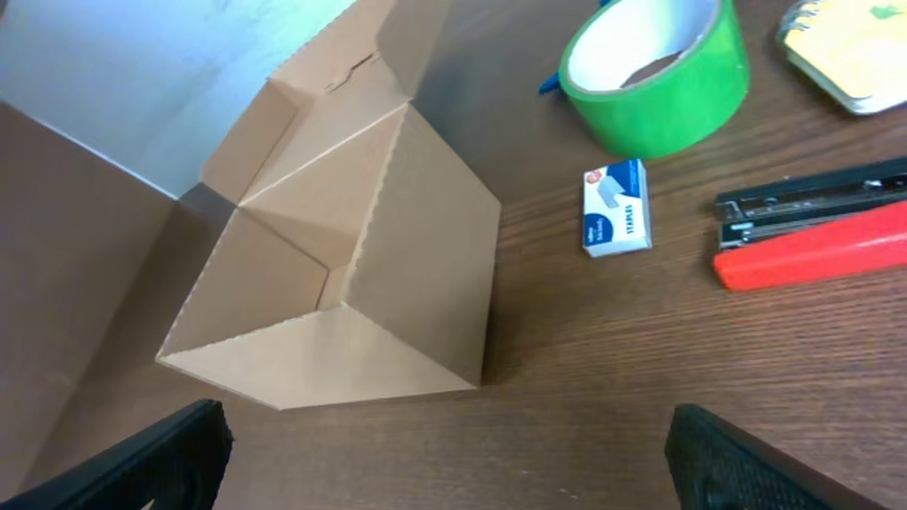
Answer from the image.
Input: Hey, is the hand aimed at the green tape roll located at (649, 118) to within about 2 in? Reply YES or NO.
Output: NO
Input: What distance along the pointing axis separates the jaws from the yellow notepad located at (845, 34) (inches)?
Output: Something like 6.3 in.
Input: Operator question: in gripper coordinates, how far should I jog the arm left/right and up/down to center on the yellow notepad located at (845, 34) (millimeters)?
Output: The sideways and vertical offset from the gripper's axis to the yellow notepad located at (845, 34) is 180 mm to the right and 76 mm up.
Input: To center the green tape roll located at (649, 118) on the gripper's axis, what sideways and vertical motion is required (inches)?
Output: Shift 4.1 in to the right and 1.4 in up.
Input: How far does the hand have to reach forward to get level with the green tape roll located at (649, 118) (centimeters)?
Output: Something like 17.5 cm.
